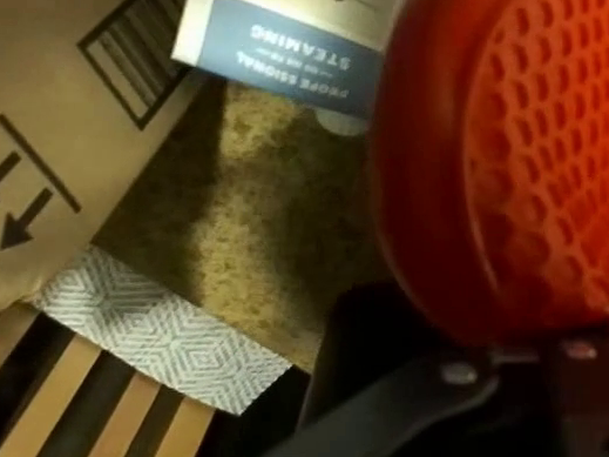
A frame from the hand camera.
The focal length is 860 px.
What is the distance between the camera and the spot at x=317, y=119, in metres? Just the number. 0.427
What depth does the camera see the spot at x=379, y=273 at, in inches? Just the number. 18.9
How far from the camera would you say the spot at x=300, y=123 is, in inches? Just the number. 16.9
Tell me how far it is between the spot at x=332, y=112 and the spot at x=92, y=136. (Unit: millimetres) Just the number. 114
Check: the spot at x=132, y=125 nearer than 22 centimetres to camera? no
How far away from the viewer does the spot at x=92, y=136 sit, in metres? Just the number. 0.313
